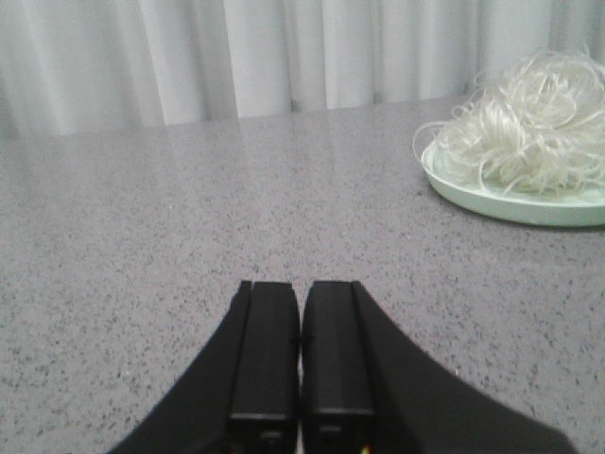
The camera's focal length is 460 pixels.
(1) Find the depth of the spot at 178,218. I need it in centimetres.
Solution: Depth: 38.1 cm.
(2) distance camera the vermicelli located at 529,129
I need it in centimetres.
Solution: About 33.0 cm.
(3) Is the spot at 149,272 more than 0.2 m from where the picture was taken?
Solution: yep
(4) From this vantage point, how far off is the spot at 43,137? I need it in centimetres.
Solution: Depth: 71.3 cm.
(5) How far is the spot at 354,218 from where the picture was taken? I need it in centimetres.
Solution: I'd estimate 34.8 cm.
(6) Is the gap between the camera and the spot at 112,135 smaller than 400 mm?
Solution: nope
